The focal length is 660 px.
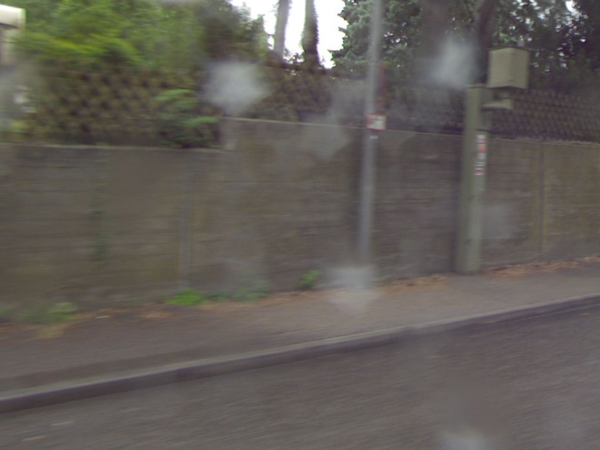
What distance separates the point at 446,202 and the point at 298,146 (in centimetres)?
254

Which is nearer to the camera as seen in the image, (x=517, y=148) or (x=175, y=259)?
(x=175, y=259)

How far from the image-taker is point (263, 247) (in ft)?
26.1

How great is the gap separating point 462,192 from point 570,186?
120 inches

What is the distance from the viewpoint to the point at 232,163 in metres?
7.73

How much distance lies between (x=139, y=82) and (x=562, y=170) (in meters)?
7.18

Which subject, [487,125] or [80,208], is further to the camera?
[487,125]

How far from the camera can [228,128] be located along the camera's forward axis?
301 inches

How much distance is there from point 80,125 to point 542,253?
7232 mm

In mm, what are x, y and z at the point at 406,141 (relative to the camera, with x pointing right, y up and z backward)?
(1466, 1092, -8944)

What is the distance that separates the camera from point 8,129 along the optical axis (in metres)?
6.72

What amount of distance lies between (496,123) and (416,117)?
1.74m

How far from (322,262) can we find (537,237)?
4282mm

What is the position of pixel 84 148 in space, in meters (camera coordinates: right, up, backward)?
(-2.07, 0.73, -6.98)

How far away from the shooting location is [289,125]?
8014 millimetres

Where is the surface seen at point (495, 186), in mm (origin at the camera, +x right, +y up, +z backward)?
(3030, 564, -9958)

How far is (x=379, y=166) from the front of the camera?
8746mm

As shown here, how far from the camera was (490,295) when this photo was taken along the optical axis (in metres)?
7.52

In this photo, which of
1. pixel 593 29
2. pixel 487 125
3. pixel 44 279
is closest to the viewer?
pixel 44 279

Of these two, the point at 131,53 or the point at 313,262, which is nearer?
the point at 131,53

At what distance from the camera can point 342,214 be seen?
8450mm

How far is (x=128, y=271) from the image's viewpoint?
23.6 ft

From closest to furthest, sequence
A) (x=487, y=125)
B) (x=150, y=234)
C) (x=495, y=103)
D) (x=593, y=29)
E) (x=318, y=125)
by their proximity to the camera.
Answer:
(x=150, y=234) < (x=318, y=125) < (x=495, y=103) < (x=487, y=125) < (x=593, y=29)
